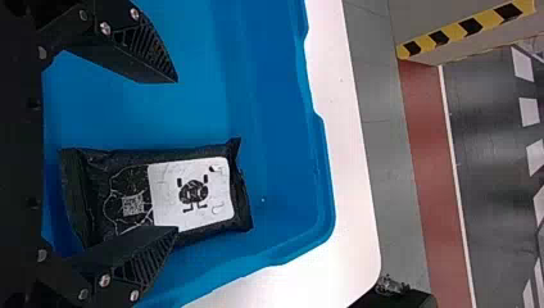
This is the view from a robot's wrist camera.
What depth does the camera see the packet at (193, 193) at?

23.4 cm.

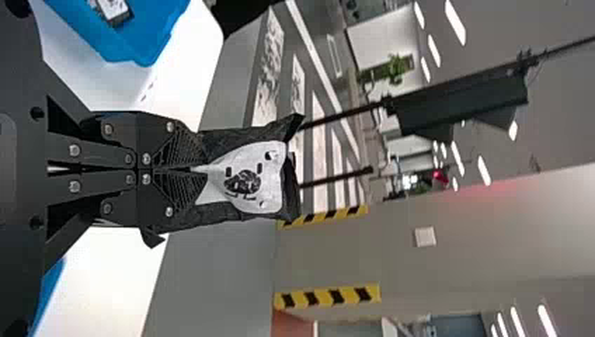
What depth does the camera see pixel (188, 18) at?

74.7 cm.

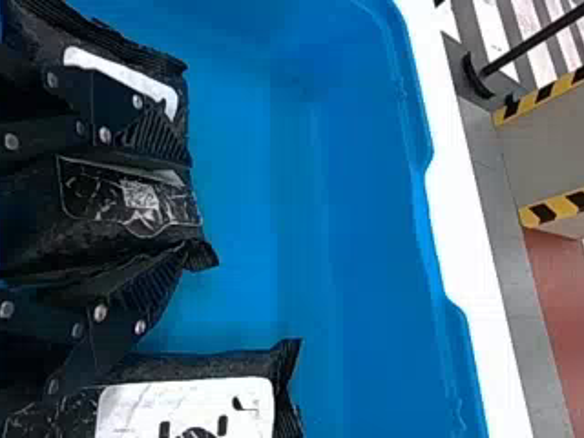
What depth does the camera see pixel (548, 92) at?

209.5 cm.

